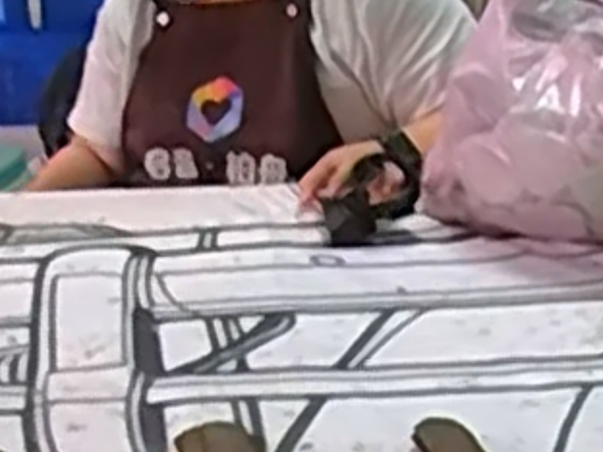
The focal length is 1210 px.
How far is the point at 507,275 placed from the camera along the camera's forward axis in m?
1.186

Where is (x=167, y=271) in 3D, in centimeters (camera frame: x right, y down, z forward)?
(-13.1, 4.4, 118.0)

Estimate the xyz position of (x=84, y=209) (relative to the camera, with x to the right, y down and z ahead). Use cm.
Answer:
(-24.2, -1.9, 134.3)

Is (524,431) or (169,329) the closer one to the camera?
(524,431)

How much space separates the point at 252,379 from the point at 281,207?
43.8 cm

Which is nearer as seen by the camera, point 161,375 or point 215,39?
point 161,375

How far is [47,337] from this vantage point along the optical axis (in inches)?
40.16

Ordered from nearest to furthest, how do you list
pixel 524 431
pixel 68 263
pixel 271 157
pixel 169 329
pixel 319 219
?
pixel 524 431
pixel 169 329
pixel 68 263
pixel 319 219
pixel 271 157

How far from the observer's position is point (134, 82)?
1668mm

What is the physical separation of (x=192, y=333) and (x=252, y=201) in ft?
1.269

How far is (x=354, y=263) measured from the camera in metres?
1.206

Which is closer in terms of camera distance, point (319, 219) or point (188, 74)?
point (319, 219)

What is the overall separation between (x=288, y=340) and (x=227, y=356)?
0.063 metres

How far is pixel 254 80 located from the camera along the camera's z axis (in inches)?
62.36

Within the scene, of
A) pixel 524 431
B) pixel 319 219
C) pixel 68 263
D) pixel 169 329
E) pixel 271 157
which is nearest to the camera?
pixel 524 431

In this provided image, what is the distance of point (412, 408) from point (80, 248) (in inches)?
18.11

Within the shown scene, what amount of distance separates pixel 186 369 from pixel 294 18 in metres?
0.706

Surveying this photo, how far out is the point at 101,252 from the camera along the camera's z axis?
1216 mm

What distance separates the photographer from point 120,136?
66.09 inches

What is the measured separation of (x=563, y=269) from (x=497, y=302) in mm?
109

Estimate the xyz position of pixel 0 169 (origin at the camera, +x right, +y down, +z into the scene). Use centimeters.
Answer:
(-69.4, -13.5, 275.9)

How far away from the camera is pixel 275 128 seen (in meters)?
1.557

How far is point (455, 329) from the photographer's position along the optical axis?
3.464 ft
